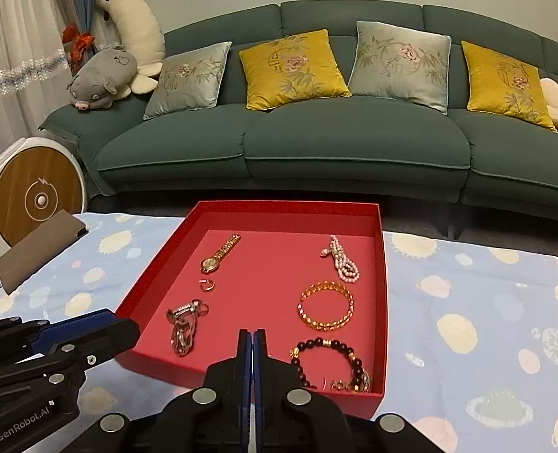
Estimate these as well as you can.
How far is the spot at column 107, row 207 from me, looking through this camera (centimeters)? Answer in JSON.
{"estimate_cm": 136.9}
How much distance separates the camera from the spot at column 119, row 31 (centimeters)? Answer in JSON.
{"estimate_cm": 139.6}
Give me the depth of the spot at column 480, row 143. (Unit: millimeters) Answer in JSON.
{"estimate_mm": 723}
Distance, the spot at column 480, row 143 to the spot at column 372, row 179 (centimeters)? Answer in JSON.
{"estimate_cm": 37.3}
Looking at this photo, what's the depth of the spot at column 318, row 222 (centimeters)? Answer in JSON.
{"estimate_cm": 37.8}
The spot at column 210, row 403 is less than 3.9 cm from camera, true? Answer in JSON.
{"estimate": false}
